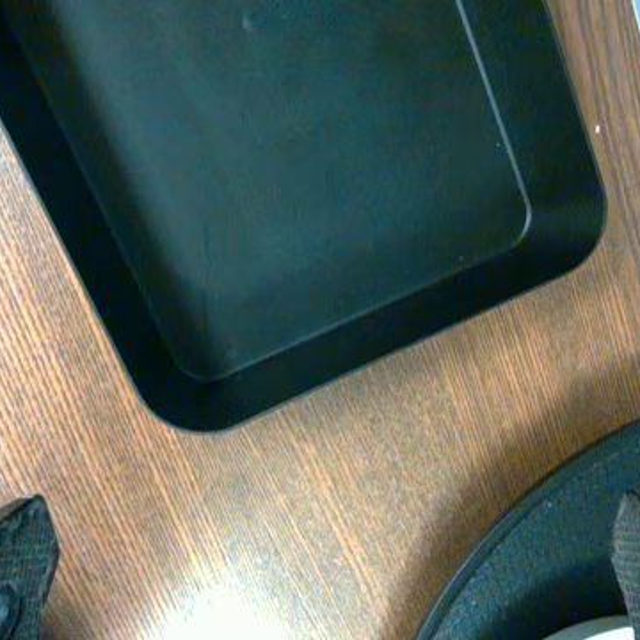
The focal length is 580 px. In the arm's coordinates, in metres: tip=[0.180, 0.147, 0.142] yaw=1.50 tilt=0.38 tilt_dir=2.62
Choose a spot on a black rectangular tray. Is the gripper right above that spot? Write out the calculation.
Black rectangular tray: pixel (308, 160)
Going straight down, the gripper lands at: (277, 362)
Gap right in the image ≈ 0.013 m
Gap up in the image ≈ 0.082 m
Image right, in the arm's axes = (cos(yaw), sin(yaw)) = (cos(1.50), sin(1.50)) = (0.071, 0.997)
Image up, in the arm's axes = (-sin(yaw), cos(yaw)) = (-0.997, 0.071)
Move = gap right × image right + gap up × image up = 0.013 × (0.071, 0.997) + 0.082 × (-0.997, 0.071) = (-0.081, 0.019) m
Target = tip + move = (0.180, 0.147) + (-0.081, 0.019) = (0.099, 0.166) m
Distance to move = √((-0.081)² + 0.019²) = 0.083 m
Lined up (within 0.02 m)? 0.083 ≥ 0.02, so no
